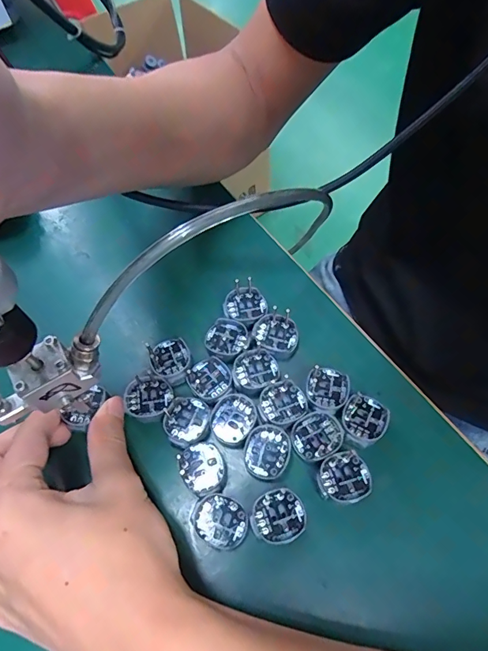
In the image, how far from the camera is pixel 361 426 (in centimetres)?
23.9

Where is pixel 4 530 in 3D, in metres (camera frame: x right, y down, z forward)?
(-0.097, 0.083, 0.172)

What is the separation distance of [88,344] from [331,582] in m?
0.167

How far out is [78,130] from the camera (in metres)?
0.151

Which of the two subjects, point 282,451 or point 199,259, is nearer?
point 282,451

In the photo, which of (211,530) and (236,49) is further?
(236,49)

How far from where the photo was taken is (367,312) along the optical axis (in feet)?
1.554

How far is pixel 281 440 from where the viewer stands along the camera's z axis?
0.780 feet

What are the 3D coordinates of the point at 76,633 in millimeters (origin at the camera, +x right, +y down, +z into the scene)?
(-63, 116, 161)

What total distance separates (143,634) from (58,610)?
0.035 metres

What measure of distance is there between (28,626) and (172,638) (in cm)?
6.8

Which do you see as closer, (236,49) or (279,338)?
(279,338)

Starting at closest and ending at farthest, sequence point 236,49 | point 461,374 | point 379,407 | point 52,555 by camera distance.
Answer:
point 52,555
point 379,407
point 236,49
point 461,374

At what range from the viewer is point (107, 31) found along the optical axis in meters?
1.130

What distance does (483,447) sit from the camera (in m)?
0.430

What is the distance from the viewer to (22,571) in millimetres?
168

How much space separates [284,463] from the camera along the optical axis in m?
0.232

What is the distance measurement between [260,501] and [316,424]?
0.171ft

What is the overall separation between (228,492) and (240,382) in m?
0.061

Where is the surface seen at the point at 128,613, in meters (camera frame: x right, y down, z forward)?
(-0.044, 0.109, 0.161)

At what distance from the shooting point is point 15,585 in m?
0.169

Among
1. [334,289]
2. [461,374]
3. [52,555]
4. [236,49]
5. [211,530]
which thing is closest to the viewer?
[52,555]

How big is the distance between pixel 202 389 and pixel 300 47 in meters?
0.222
